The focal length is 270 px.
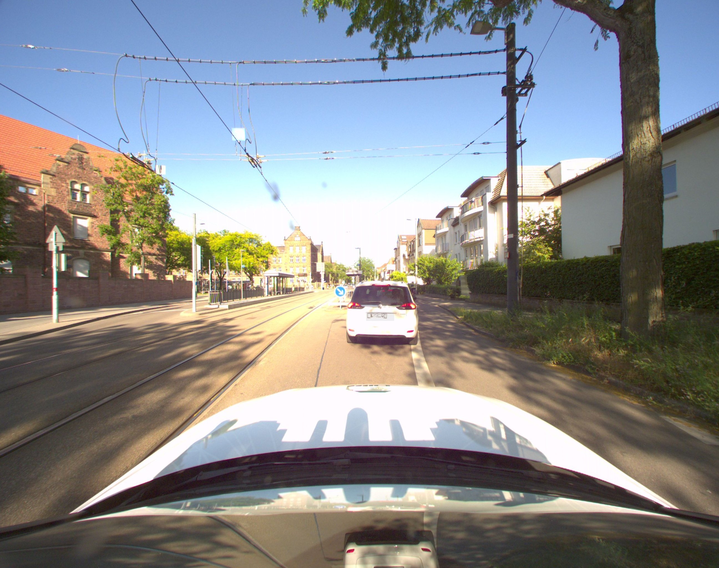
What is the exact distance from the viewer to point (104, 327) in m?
10.7

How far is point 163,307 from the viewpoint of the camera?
66.8 ft

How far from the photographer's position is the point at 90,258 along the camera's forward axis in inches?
1231

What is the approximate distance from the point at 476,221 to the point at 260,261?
41.6m

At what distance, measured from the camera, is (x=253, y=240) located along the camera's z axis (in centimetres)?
5746

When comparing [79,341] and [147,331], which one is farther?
[147,331]

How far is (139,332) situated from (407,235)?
6417 centimetres

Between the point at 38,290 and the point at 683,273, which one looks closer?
the point at 683,273

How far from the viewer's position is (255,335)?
27.8 ft

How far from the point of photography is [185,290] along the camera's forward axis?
32816mm

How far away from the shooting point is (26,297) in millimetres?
15145

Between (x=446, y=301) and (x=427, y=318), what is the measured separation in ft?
33.6

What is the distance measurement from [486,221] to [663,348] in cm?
2335

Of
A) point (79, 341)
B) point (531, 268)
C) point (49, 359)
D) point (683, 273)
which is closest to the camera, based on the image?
point (49, 359)

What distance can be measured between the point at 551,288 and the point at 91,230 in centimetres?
4491

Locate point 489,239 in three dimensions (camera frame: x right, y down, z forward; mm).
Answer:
(11426, -3859, 24662)

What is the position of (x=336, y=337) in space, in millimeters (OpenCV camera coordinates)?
(-799, 1555, 7663)

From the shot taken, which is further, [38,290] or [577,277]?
[38,290]

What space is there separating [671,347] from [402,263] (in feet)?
207

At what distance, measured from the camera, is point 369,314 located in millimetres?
6399

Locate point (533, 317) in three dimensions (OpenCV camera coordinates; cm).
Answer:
(443, 92, 705)

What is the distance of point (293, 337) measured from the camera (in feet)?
25.9

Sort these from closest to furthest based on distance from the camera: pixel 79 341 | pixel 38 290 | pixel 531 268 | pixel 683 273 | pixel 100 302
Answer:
1. pixel 683 273
2. pixel 79 341
3. pixel 531 268
4. pixel 38 290
5. pixel 100 302
